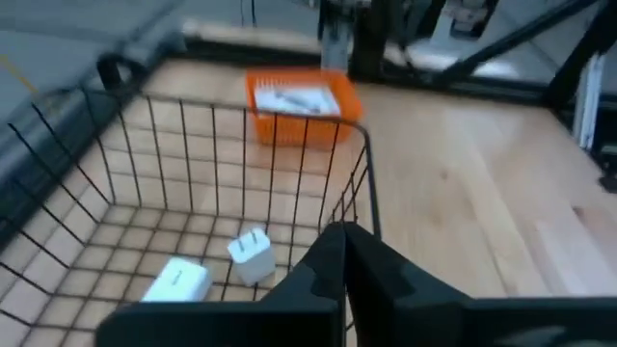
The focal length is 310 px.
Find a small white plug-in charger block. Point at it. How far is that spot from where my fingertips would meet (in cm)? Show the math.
Where the fingertips would meet: at (340, 231), depth ≈ 11.0 cm
Small white plug-in charger block: at (249, 249), depth ≈ 26.8 cm
Ahead = object depth - fingertip depth = 26.8 - 11.0 = 15.8 cm
Right of the fingertips ≈ -6.3 cm
Down from the fingertips ≈ 4.3 cm
Straight-line distance = √(ahead² + right² + down²) = √(15.8² + (-6.3)² + 4.3²) = 17.5 cm
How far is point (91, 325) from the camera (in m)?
0.256
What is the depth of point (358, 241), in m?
0.088
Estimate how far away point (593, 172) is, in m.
0.469
